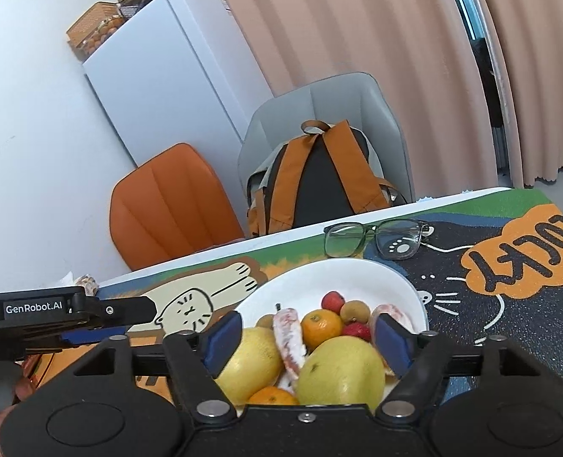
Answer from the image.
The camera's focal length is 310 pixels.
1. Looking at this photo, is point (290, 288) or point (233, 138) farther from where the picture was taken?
point (233, 138)
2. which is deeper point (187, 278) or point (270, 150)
point (270, 150)
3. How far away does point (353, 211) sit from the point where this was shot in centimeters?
63.1
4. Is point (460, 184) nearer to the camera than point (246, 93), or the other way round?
point (246, 93)
